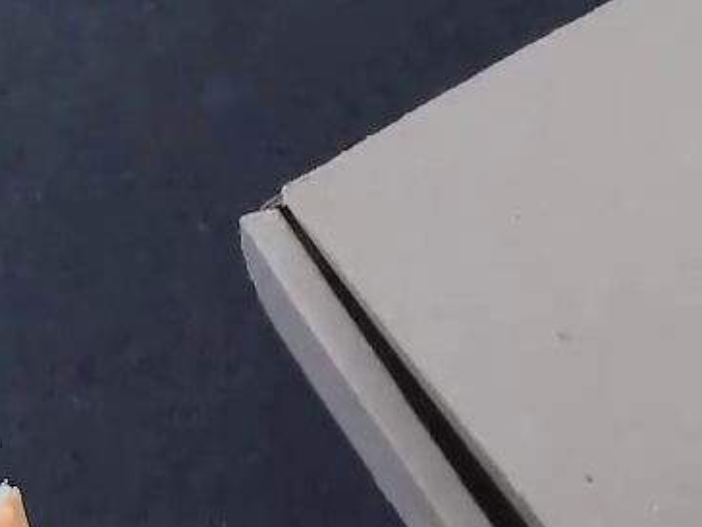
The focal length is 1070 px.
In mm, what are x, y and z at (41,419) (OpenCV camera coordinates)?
(-72, 35, 234)

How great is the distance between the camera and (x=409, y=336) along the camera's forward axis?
14.7 cm

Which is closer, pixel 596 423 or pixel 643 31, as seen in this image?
pixel 596 423

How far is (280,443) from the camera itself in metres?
0.236

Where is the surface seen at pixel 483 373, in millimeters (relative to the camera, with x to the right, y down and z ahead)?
(18, 15, 144)

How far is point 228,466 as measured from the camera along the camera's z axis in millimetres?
234

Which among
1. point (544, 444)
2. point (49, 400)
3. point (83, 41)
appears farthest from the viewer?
point (83, 41)

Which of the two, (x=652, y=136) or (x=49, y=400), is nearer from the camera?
(x=652, y=136)

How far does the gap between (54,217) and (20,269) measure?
15 mm

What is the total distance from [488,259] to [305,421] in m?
0.098

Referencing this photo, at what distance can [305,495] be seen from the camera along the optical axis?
9.18 inches

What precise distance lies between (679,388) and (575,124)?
4.4cm

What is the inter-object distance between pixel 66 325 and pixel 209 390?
0.038 m

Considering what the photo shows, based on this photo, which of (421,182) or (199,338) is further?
(199,338)

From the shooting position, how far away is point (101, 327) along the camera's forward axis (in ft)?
0.787

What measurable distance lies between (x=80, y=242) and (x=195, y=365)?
0.135 ft

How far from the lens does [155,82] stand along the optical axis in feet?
0.833

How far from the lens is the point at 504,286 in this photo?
149 millimetres

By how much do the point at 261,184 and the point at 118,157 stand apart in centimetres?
3.6

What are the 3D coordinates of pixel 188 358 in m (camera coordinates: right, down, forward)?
(-0.037, 0.021, 0.239)

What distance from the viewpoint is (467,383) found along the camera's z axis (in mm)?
144

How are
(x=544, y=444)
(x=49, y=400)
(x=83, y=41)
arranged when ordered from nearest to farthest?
1. (x=544, y=444)
2. (x=49, y=400)
3. (x=83, y=41)

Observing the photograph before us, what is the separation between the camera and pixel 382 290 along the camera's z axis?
15.1 cm
